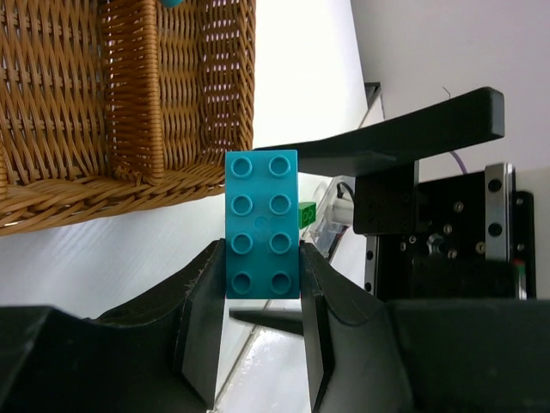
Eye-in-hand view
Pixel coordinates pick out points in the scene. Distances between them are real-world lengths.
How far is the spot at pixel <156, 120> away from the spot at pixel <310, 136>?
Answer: 13.3 inches
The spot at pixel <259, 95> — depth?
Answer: 15.9 inches
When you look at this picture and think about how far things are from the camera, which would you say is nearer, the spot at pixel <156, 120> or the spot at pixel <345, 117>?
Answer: the spot at pixel <156, 120>
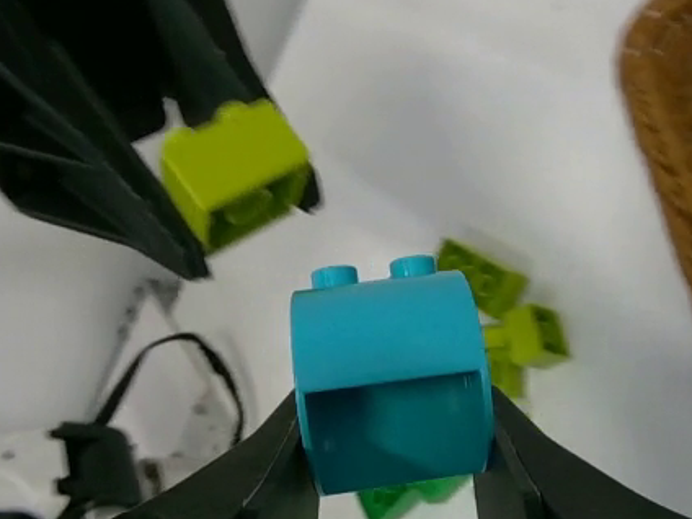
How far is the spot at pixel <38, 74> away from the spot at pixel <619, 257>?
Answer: 11.5 inches
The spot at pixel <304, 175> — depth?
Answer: 6.9 inches
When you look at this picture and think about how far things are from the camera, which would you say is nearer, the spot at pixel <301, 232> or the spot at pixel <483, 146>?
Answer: the spot at pixel <483, 146>
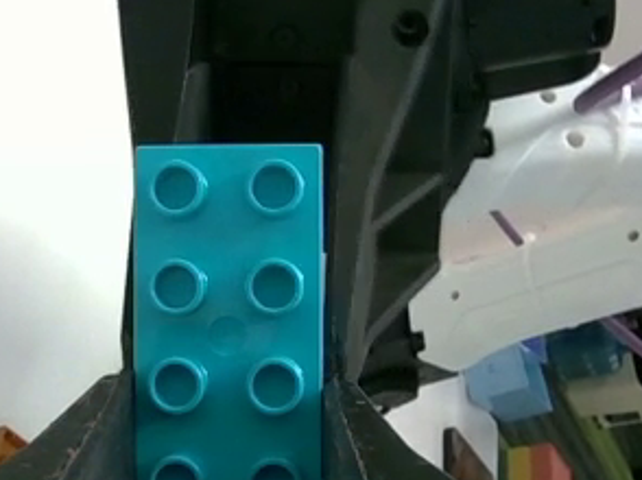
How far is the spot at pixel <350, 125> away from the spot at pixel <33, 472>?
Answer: 4.2 inches
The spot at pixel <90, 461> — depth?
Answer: 4.0 inches
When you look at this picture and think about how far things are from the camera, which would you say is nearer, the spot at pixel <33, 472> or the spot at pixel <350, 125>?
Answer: the spot at pixel <33, 472>
